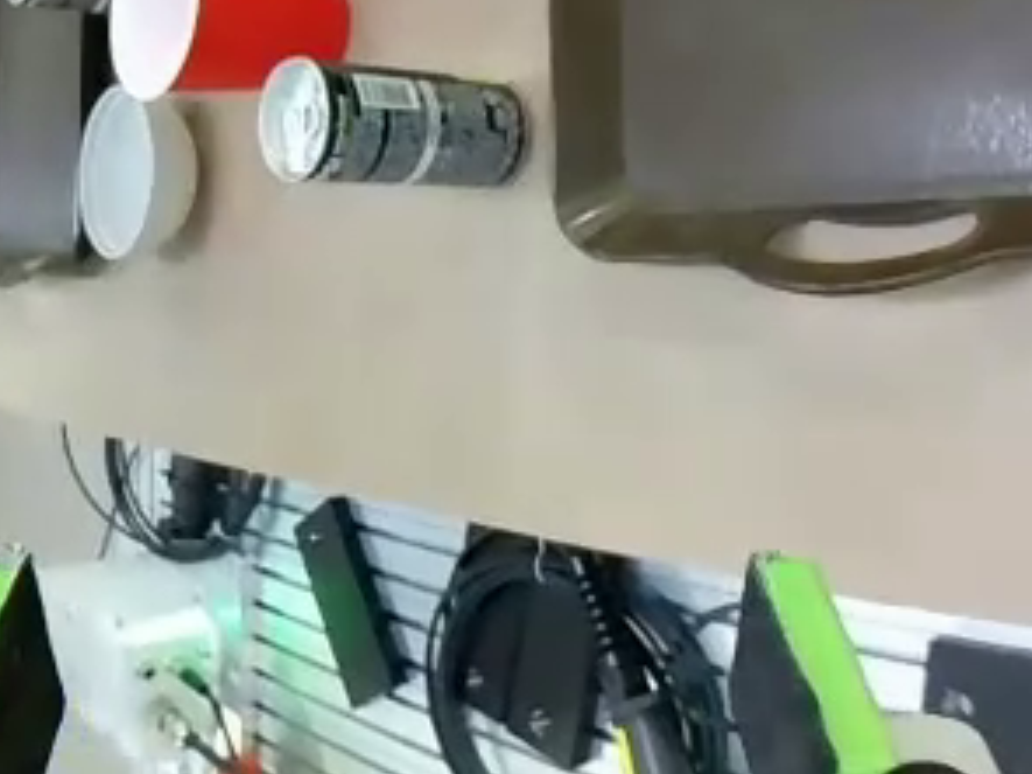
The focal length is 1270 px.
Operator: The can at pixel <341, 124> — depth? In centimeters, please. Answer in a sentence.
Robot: The camera sees the can at pixel <341, 124> at a depth of 51.4 cm.
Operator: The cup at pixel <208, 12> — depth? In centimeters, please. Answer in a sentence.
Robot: The camera sees the cup at pixel <208, 12> at a depth of 62.5 cm.
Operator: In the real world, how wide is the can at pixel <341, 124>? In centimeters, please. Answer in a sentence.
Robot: The estimated width of the can at pixel <341, 124> is 4.6 cm.
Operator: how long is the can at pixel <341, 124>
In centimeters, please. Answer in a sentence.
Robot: The actual length of the can at pixel <341, 124> is close to 12.2 cm.
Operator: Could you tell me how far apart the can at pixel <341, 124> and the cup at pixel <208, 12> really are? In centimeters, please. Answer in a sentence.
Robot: The estimated distance from the cup at pixel <208, 12> to the can at pixel <341, 124> is 14.6 cm.
